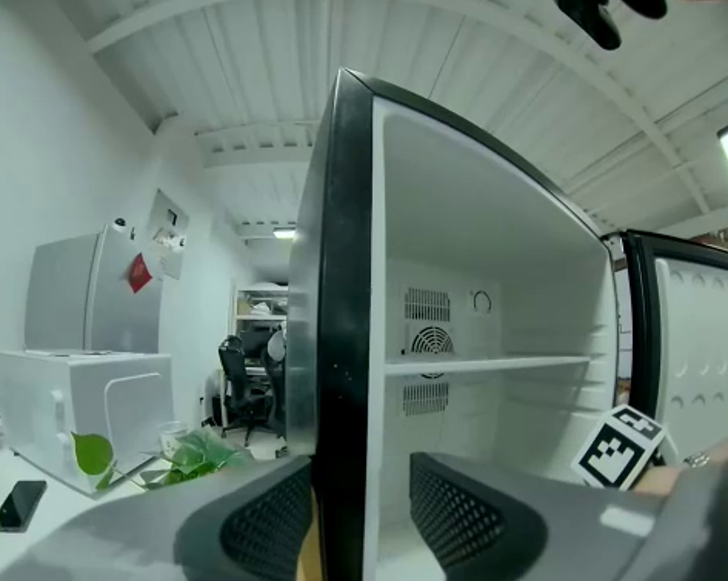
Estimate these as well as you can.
Measured from the camera, the spot at <530, 446> is 0.29 metres away.
From the lens, the spot at <268, 214> is about 3.40 metres away.
From the camera's viewpoint, the farther of the spot at <547, 297> and the spot at <230, 537> is the spot at <547, 297>.
The distance from the camera to the spot at <253, 240> minus the distance to the spot at <216, 288> comes out to 1.28 metres.
